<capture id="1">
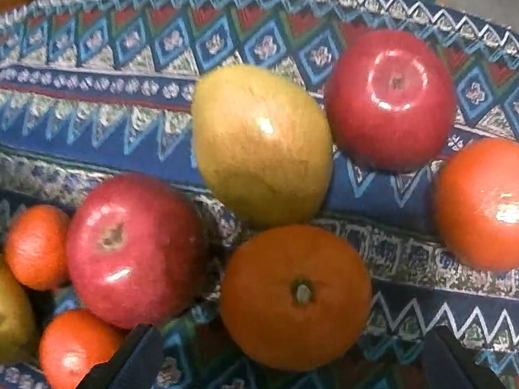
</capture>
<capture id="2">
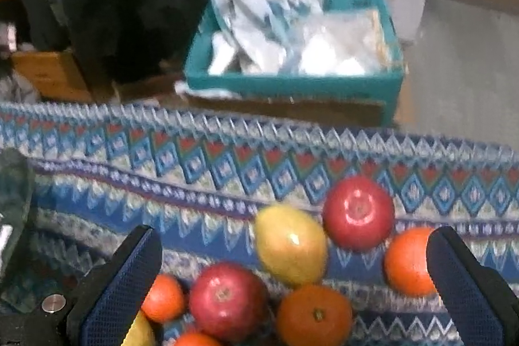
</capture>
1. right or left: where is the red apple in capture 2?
right
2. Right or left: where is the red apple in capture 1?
left
